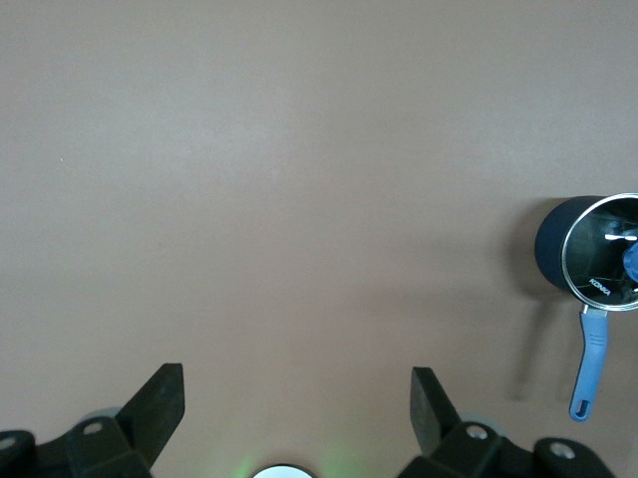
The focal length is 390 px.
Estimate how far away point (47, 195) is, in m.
0.63
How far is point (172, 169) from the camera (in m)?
0.62
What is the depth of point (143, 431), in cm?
11.8
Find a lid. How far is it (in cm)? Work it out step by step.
Pixel: (599, 249)
Endpoints: (600, 201), (600, 307)
Span in the image = 307 - 201 = 106 px
True span ~ 16.1 cm
Depth = focal length * true span / span in the image = 390 * 16.1 / 106 = 59.2 cm
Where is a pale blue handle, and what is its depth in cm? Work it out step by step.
Pixel: (592, 318)
Endpoints: (583, 421), (596, 309)
Span in the image = sqrt((596 - 583)**2 + (421 - 309)**2) = 113 px
True span ~ 17.1 cm
Depth = focal length * true span / span in the image = 390 * 17.1 / 113 = 59.0 cm
